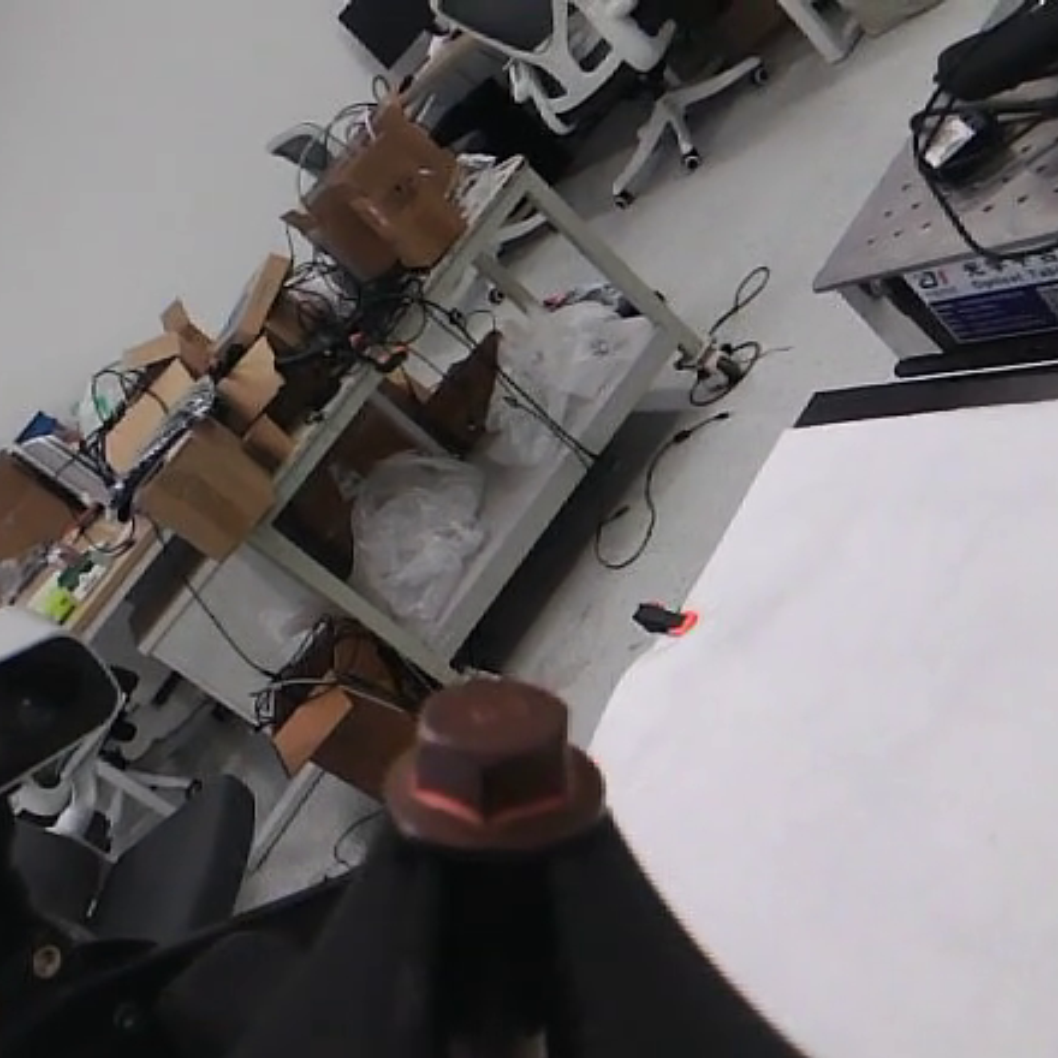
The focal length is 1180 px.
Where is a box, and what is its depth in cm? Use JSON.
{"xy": [210, 494], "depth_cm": 215.1}
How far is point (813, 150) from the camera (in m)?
2.850
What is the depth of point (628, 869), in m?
0.100
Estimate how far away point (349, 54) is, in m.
3.895
